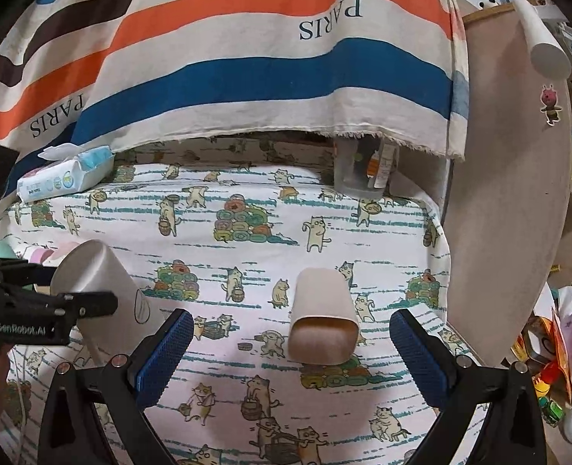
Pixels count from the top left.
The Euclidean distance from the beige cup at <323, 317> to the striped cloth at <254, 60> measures 323 mm.
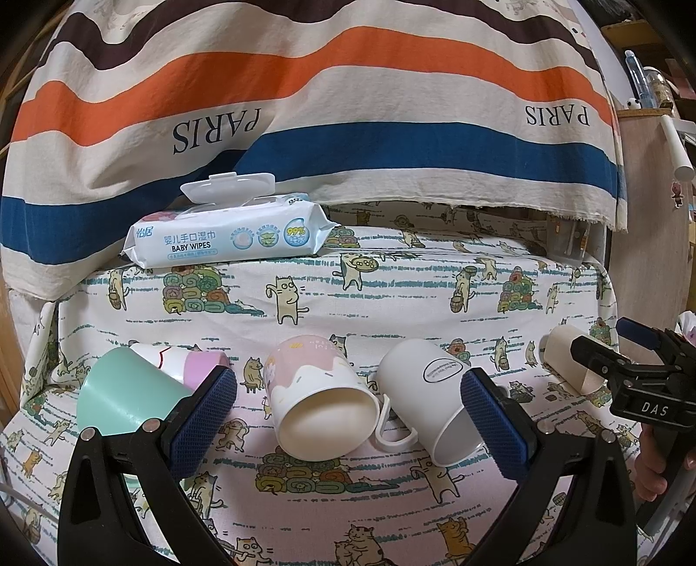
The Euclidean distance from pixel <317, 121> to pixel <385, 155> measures 96 mm.
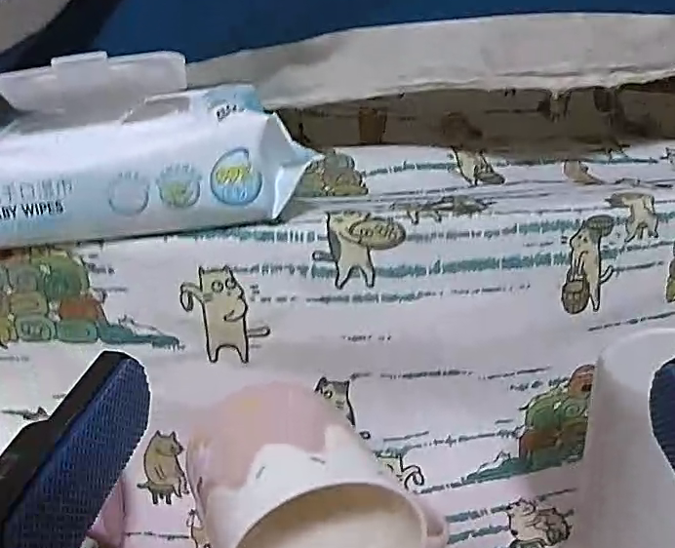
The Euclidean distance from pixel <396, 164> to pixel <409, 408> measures 158 mm.
